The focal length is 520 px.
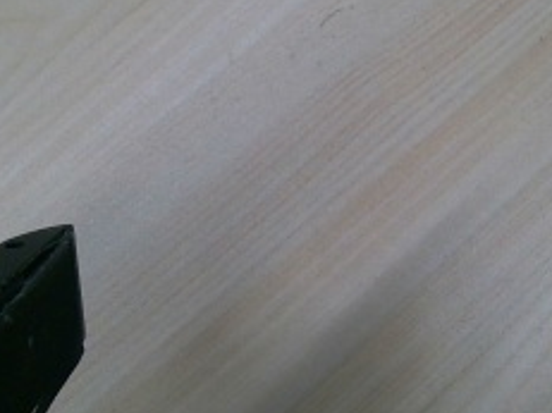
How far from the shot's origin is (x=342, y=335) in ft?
0.431

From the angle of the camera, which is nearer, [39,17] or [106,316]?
[106,316]

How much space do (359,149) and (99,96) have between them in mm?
75

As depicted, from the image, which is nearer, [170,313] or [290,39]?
[170,313]

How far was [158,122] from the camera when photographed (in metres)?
0.145

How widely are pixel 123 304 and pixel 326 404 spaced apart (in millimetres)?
57

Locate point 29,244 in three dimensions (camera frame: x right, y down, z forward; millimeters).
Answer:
(-39, 6, 82)

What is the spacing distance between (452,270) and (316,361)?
4.3cm

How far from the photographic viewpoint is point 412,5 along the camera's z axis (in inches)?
6.12

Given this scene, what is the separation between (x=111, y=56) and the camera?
150 mm

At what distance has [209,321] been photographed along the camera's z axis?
0.132 metres

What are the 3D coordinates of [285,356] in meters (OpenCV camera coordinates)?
(0.002, 0.038, 0.130)

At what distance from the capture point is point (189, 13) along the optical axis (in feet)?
0.505

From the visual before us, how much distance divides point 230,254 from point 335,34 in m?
0.071

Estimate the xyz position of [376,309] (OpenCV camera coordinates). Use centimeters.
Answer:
(2.6, 2.7, 13.3)

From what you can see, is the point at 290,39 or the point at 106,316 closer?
the point at 106,316

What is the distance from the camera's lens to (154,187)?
0.461ft

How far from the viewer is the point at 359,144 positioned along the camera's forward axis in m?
0.144

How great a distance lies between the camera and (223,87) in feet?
0.486

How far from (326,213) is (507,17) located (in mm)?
82

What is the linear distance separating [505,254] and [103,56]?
12.4 cm
